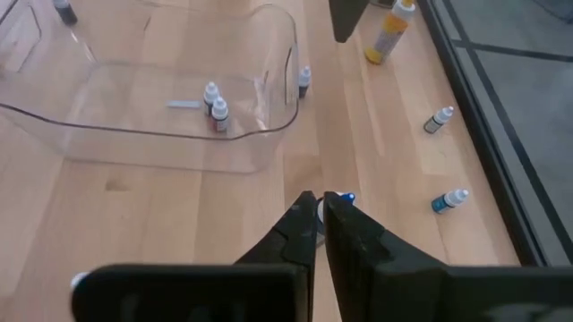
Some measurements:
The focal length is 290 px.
The actual distance between pixel x=218, y=215 and pixel x=270, y=67 is close to 22.5 cm.
Seen from the camera, pixel x=120, y=233 lies at a depth of 27.0 cm.
For pixel x=540, y=71 versus pixel x=218, y=215, closer to the camera is pixel x=218, y=215.
In camera coordinates, pixel x=116, y=51 has a depth of 37.1 cm.
Relative to the camera, pixel x=404, y=100 sits at a depth of 43.4 cm.
